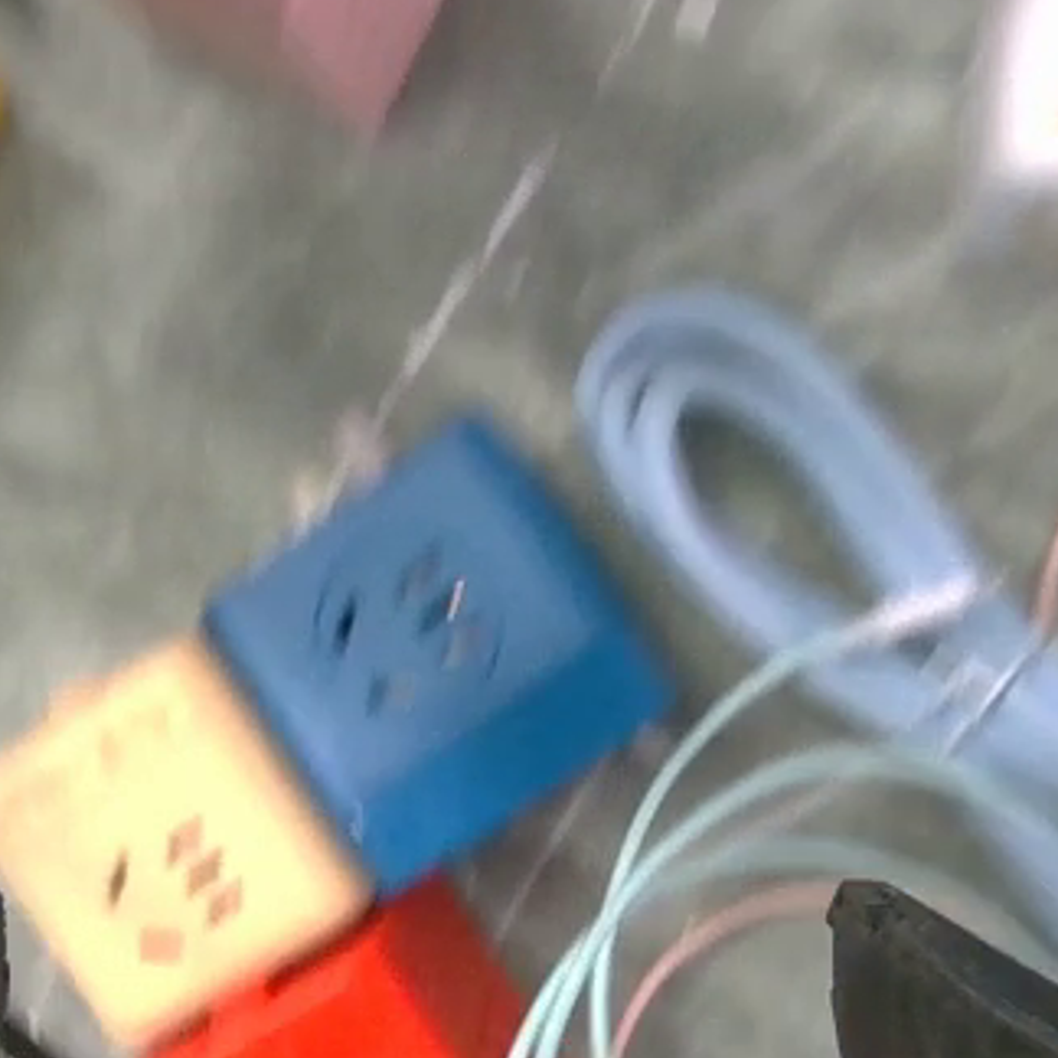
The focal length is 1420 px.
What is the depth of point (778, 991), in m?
0.284
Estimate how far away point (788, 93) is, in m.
0.272
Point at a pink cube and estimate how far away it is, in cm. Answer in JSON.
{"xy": [311, 14], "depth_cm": 23.7}
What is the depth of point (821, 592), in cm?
27.7
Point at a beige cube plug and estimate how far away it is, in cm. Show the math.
Position in the image: (177, 876)
Edges: (62, 700), (250, 979)
Apparent span = sqrt((250 - 62)^2 + (979 - 700)^2) = 336 px
Actual span: about 5.8 cm
Distance from the camera = focal length * actual span / apparent span = 1420 * 5.8 / 336 = 24.5 cm
